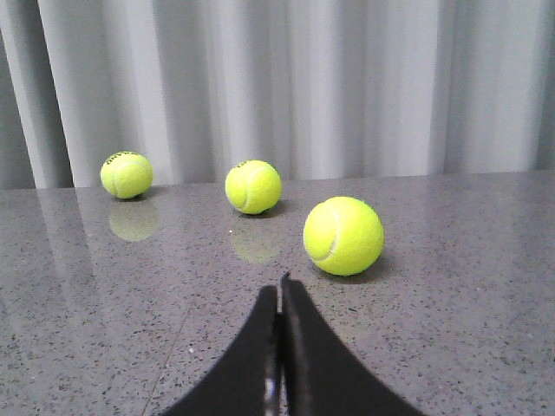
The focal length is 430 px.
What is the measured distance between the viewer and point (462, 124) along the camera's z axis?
671 millimetres

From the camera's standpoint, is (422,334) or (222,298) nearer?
(422,334)

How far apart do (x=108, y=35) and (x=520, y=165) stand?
650 millimetres

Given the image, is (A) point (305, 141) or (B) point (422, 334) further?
(A) point (305, 141)

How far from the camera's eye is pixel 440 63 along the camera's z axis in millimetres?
609

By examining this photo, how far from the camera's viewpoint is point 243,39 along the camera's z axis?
0.617m

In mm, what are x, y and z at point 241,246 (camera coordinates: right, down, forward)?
(-33, 49, 429)

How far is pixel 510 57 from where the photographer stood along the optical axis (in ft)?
2.014

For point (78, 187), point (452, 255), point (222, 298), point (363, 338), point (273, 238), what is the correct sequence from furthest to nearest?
point (78, 187) > point (273, 238) > point (452, 255) > point (222, 298) > point (363, 338)

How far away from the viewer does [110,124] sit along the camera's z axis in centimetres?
68.3

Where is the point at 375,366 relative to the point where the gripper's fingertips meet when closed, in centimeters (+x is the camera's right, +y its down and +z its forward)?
(5.7, 6.8, 13.9)

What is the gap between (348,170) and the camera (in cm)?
68.2

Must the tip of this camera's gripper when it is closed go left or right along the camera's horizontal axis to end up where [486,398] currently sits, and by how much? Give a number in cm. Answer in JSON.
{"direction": "right", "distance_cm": 10.9}

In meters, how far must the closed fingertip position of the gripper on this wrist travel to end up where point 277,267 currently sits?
0.267

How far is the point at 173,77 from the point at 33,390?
1.558 feet

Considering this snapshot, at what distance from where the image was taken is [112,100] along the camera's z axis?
2.217 ft

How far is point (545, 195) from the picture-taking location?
533mm

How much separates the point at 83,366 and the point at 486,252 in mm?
339

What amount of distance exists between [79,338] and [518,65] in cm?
64.1

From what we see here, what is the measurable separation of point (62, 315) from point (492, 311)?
0.315 meters

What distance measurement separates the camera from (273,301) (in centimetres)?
10.1

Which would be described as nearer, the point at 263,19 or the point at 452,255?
the point at 452,255

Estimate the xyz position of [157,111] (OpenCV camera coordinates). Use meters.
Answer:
(-0.176, -0.130, 0.642)

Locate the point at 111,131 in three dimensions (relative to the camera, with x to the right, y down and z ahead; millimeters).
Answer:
(-261, -107, 686)

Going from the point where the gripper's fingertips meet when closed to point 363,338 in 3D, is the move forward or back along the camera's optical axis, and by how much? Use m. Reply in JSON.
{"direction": "forward", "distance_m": 0.164}

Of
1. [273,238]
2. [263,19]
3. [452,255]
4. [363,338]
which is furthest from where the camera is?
[263,19]

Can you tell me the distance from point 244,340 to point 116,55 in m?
0.660
